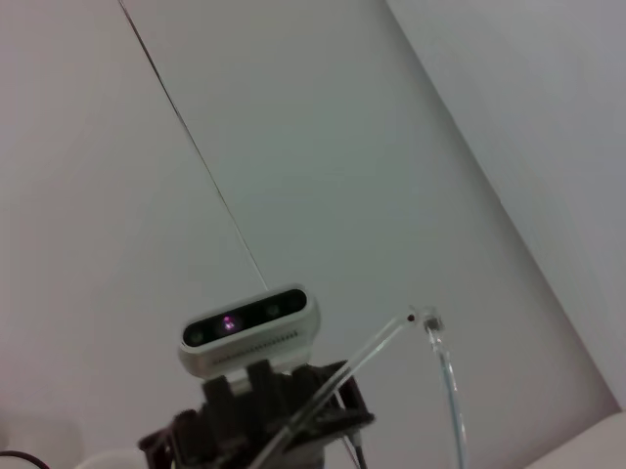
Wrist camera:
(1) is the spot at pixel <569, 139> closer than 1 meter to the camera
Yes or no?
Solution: Yes.
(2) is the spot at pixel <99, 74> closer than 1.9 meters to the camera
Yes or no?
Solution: Yes.
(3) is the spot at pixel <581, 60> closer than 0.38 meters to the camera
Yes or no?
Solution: No.
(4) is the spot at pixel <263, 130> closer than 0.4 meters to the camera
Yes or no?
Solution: No.
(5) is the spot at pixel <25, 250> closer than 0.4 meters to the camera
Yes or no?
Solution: No.
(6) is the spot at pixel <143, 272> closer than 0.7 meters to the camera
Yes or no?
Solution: No.
